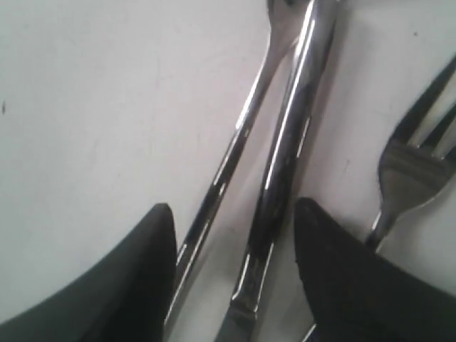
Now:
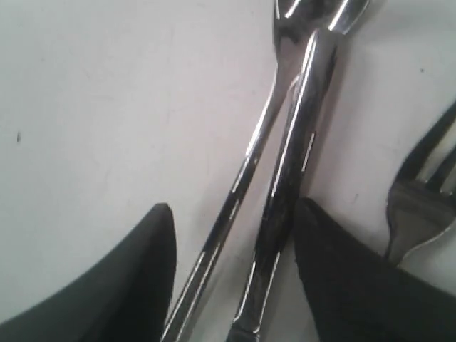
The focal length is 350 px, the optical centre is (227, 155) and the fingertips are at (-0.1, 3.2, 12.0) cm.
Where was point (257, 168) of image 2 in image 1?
[248, 140]
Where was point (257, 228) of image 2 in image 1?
[252, 207]
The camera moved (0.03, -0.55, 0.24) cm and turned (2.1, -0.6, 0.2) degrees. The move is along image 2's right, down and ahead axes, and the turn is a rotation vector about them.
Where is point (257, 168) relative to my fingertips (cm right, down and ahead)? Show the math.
Same point in image 1: (248, 140)
Lens distortion: small
Without the rotation = (248, 140) rotated by (-2.1, 0.6, -0.2) degrees = (252, 153)
Shift in y = 153 - 168 = -15 px
Pixels from centre = 153 - 155 = -2 px
Depth = (focal length * move down - pixels from centre * move ahead) / shift = (350 * (-0.55) - (-2) * 0.24) / (-15) = (-192.5 - (-0.48)) / (-15) = -192.02 / (-15) = 12.8 cm
Right of the camera = (x - centre x) * depth / focal length = (257 - 227) * 12.8 / 350 = 1.1 cm
Down from the camera = (y - centre y) * depth / focal length = (168 - 155) * 12.8 / 350 = 0.5 cm
Offset = (right, down, depth) - fingertips = (1.1, 0.5, 12.8) - (-0.1, 3.2, 12.0) = (1.2, -2.7, 0.8) cm
Would the fingertips close on that exact spot? no
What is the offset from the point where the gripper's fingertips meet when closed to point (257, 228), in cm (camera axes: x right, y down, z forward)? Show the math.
Same point in image 1: (252, 207)
Lens distortion: small
Without the rotation = (252, 207) rotated by (-2.1, 0.6, -0.2) degrees = (256, 220)
Shift in y = 220 - 228 = -8 px, too small to triangulate
Depth: about 13.2 cm
Right of the camera = (x - centre x) * depth / focal length = (257 - 227) * 13.2 / 350 = 1.1 cm
Down from the camera = (y - centre y) * depth / focal length = (228 - 155) * 13.2 / 350 = 2.8 cm
Offset = (right, down, depth) - fingertips = (1.1, 2.8, 13.2) - (-0.1, 3.2, 12.0) = (1.2, -0.4, 1.2) cm
Would the fingertips close on that exact spot? maybe
